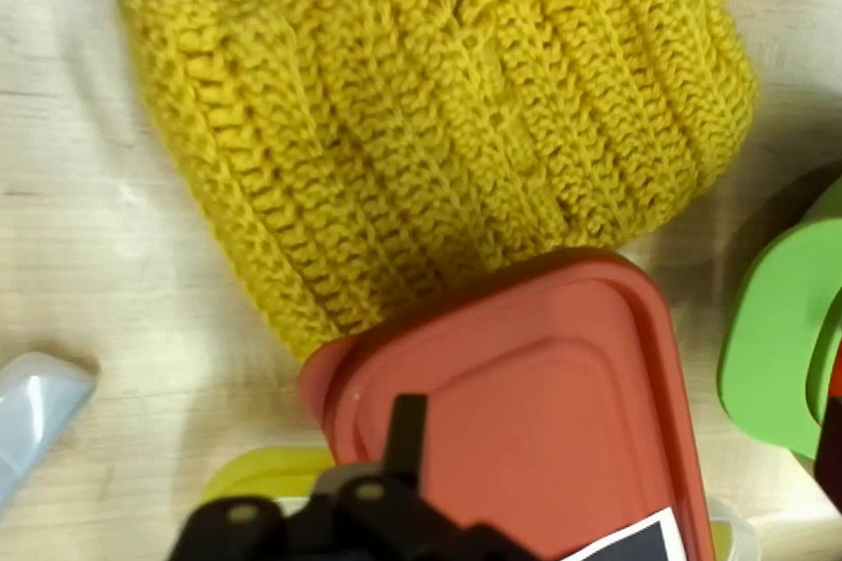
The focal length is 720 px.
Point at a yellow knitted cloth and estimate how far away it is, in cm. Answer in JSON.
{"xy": [417, 138], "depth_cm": 22.2}
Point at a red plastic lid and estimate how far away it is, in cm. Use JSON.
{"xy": [542, 360], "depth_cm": 22.7}
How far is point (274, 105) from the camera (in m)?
0.205
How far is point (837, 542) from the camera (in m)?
0.454
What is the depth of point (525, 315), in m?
0.212
